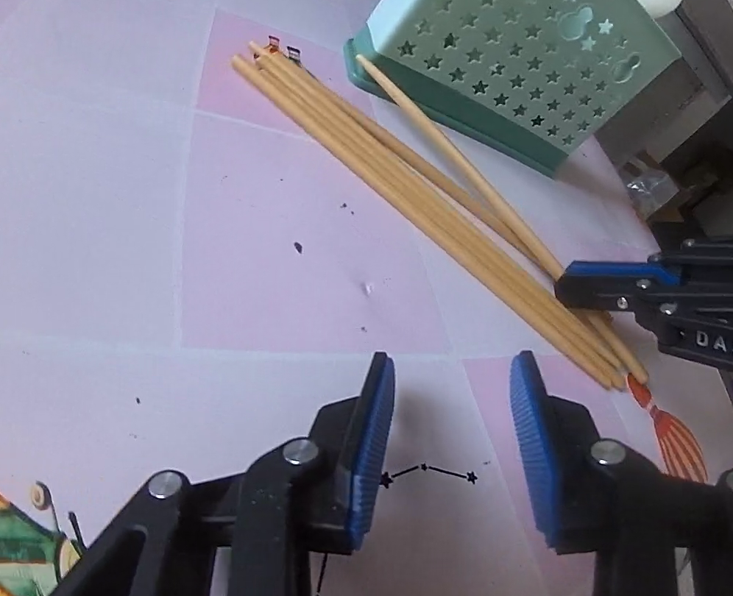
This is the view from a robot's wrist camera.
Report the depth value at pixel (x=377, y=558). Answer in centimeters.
10.7 centimeters
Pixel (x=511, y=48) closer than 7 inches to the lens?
Nope
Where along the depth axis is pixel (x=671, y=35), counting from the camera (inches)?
19.2 inches
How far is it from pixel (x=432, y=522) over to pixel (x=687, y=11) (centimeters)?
67.9 centimeters
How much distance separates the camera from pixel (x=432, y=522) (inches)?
4.7 inches
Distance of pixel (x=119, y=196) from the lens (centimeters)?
12.4 centimeters
